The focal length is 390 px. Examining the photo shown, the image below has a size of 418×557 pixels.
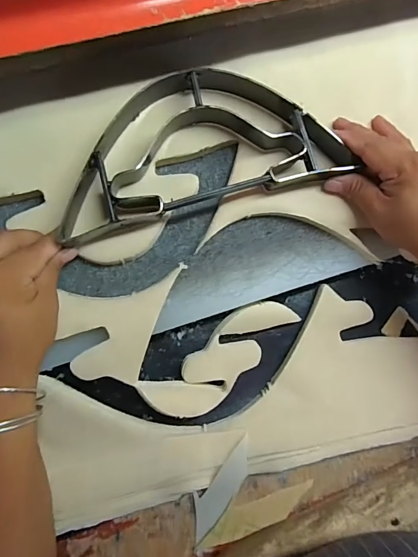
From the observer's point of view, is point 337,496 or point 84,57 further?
point 337,496

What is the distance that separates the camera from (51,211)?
0.341m

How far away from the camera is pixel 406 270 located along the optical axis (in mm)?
418

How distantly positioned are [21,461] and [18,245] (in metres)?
0.156

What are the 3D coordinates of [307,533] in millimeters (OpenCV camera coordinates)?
(83, 214, 337)

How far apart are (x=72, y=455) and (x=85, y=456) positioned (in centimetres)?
1.2

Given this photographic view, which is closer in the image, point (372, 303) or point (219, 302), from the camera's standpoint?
point (219, 302)

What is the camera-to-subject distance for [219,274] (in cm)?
36.4

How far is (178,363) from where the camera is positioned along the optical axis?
385 millimetres

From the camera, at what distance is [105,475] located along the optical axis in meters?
0.351

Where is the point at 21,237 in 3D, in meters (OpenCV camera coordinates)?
(-0.144, -0.032, 0.308)

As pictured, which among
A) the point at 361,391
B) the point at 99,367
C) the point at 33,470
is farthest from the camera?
the point at 361,391

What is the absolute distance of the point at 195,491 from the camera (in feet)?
1.163

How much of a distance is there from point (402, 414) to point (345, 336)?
0.087m

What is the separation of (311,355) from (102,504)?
0.743ft

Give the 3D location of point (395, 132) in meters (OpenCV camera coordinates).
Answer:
(0.178, -0.139, 0.361)

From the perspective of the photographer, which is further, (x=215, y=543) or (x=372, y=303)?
(x=372, y=303)

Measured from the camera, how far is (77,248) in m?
0.338

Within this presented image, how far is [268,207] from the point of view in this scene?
0.363m

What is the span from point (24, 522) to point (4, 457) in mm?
47

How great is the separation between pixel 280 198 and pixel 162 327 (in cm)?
16.1

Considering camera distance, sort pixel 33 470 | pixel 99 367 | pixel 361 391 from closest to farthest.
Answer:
pixel 33 470
pixel 99 367
pixel 361 391

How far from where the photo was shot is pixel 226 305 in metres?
0.365
